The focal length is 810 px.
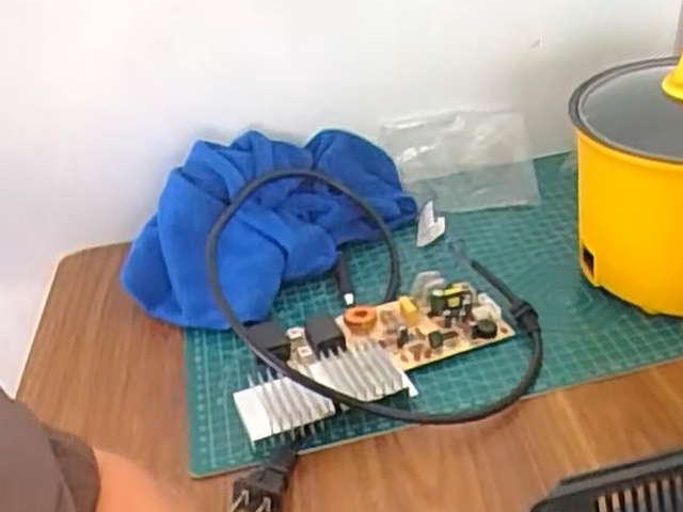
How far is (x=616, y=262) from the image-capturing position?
0.537 meters

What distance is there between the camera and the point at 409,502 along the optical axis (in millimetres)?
435

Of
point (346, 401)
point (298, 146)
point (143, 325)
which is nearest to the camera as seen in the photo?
point (346, 401)

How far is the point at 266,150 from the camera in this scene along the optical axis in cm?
65.5

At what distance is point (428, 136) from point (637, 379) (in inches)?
12.04

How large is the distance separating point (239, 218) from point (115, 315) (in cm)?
12.4

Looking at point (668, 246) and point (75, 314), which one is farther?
point (75, 314)

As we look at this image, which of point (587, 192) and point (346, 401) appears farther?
point (587, 192)

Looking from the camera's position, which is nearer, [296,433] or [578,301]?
[296,433]

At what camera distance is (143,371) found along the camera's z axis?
1.857 ft

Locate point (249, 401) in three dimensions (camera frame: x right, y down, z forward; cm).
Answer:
(-5.4, 8.6, 48.4)

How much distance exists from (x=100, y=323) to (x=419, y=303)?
9.61 inches

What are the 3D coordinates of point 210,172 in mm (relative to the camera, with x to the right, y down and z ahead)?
(-97, -63, 618)

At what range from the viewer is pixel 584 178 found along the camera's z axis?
52.5 cm

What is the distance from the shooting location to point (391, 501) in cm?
43.8

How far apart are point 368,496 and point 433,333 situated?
128 mm

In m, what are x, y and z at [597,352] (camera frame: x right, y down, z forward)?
(0.166, 0.063, 0.513)

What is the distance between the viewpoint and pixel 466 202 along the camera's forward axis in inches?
27.50

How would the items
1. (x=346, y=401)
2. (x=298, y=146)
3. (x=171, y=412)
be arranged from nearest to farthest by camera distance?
(x=346, y=401) < (x=171, y=412) < (x=298, y=146)

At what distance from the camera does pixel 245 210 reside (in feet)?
1.995

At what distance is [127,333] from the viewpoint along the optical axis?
0.608 m

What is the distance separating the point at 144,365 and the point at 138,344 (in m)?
0.028

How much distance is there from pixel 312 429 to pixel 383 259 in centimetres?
20.9
